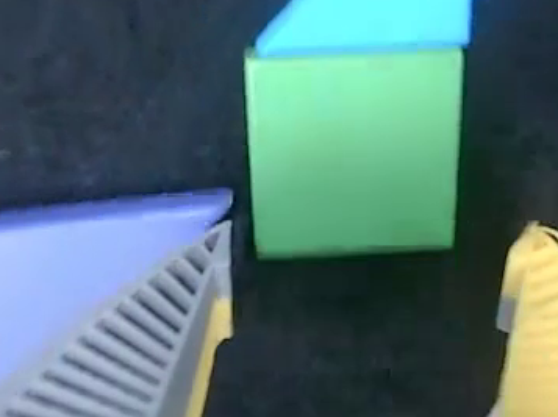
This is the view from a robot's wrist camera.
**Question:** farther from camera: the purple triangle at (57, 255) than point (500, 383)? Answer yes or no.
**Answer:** No.

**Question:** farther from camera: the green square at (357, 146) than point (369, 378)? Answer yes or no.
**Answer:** No.

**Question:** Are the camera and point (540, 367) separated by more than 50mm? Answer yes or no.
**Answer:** Yes.

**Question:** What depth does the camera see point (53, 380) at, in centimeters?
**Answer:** ~9.2cm.

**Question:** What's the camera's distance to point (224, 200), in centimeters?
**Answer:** ~12.1cm.

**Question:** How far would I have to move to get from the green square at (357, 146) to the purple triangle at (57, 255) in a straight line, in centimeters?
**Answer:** ~5.3cm.

